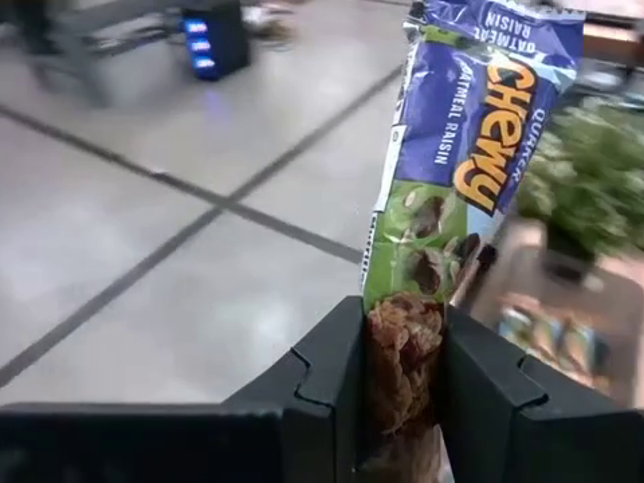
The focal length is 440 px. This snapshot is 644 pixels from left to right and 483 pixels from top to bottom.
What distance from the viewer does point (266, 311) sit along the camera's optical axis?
1.661 meters

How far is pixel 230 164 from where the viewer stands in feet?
8.154

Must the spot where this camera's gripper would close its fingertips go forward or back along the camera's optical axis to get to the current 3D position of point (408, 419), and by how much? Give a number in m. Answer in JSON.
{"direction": "back", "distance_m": 0.022}

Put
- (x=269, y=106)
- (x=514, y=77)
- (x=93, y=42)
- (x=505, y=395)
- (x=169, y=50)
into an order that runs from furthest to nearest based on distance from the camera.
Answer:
(x=169, y=50)
(x=93, y=42)
(x=269, y=106)
(x=514, y=77)
(x=505, y=395)

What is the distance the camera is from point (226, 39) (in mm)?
3337

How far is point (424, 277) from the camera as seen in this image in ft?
0.292

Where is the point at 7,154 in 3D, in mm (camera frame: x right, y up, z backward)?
(-1829, 505, -2701)

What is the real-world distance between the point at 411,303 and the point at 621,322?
1.709ft

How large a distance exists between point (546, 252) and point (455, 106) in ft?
1.530

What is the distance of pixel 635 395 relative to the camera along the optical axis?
421 mm

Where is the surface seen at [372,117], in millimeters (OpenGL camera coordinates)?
(336, 815, -2844)

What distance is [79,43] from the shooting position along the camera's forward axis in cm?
313.8

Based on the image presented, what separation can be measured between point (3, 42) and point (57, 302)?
358.0 cm

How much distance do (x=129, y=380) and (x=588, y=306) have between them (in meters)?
1.431

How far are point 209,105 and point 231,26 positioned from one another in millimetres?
718

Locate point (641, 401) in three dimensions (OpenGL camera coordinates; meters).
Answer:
(0.331, -0.166, -0.415)

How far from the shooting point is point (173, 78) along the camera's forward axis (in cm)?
348.3

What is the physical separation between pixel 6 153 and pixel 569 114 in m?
3.121

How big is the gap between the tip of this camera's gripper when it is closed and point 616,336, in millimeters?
481

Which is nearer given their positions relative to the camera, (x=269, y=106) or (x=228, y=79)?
(x=269, y=106)

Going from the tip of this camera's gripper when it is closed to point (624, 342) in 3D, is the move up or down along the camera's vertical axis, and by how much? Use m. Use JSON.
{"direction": "down", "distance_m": 0.096}

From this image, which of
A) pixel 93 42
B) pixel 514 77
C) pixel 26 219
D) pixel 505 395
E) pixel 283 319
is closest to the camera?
pixel 505 395

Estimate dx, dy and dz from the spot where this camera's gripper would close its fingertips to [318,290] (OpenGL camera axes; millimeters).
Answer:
(-29, -174, -1619)

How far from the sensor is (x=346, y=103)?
118.75 inches

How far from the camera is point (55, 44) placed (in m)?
3.220

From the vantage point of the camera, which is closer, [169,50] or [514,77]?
[514,77]

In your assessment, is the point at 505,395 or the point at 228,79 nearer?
the point at 505,395
